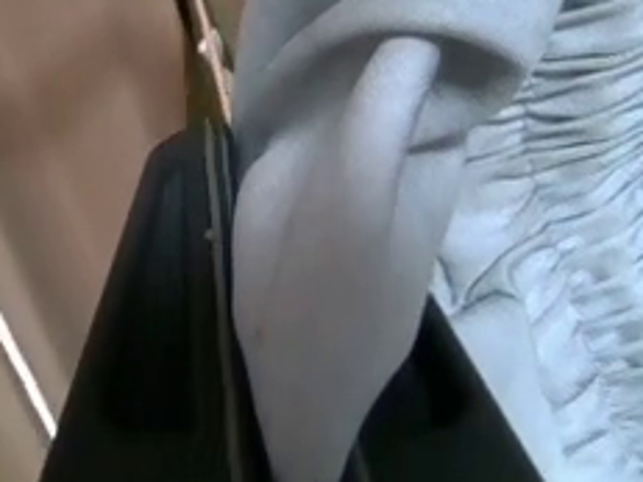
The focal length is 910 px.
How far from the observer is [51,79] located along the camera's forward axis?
0.754 meters

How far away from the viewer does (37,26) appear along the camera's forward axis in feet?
2.388

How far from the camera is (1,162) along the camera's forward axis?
29.71 inches

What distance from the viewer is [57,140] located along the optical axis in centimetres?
78.1

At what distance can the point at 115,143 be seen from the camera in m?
0.819

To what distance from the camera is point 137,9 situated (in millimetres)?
776

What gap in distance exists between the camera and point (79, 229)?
83.0cm

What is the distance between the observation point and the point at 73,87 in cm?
77.1
